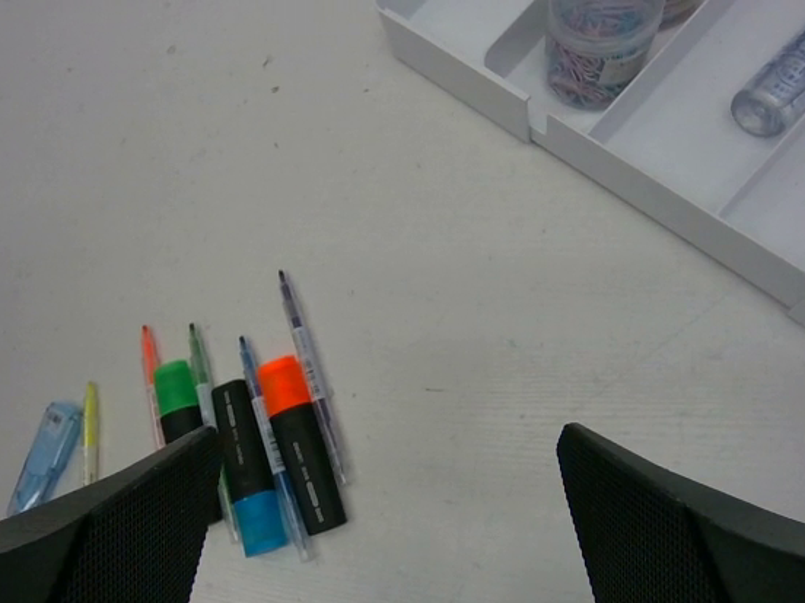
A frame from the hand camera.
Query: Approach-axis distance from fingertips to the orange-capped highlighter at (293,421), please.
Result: Approximately 103 mm.
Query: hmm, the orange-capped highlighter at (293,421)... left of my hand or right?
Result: The orange-capped highlighter at (293,421)? left.
